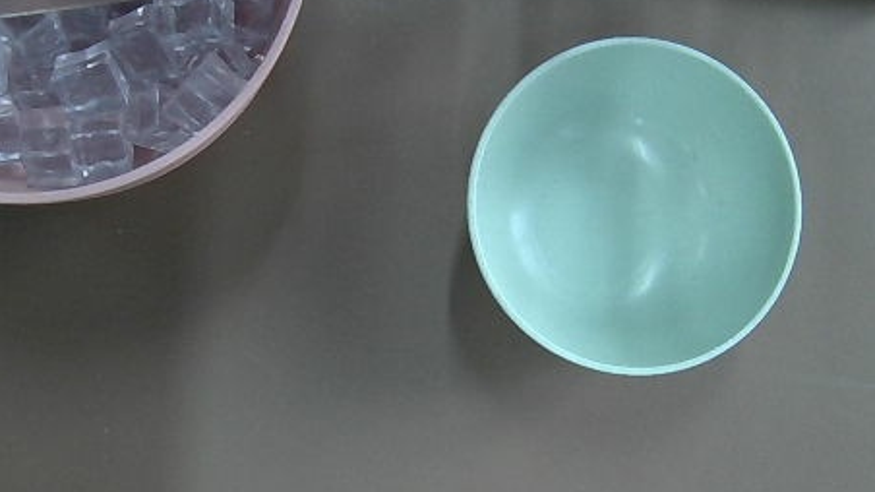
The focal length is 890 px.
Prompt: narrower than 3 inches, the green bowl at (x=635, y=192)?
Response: No.

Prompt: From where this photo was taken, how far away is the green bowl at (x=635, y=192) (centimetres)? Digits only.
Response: 40.2

